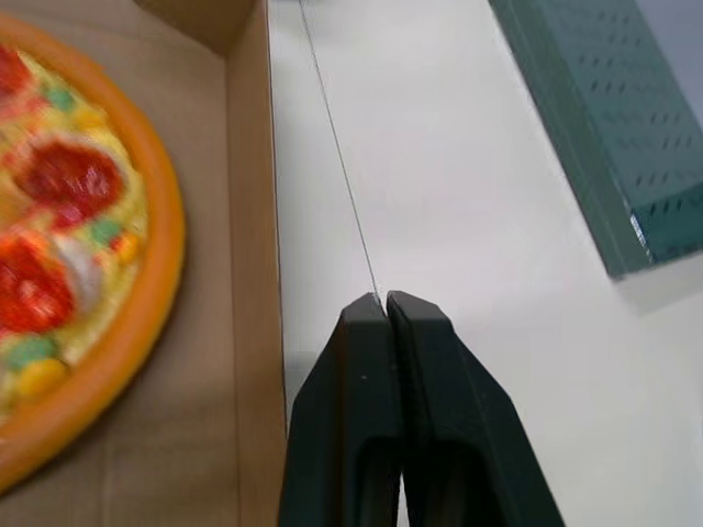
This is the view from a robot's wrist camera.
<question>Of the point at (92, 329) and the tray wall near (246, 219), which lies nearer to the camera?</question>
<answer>the point at (92, 329)</answer>
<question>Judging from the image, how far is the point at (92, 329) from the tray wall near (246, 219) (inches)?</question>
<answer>2.5 inches</answer>
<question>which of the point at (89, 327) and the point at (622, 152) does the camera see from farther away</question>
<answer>the point at (622, 152)</answer>
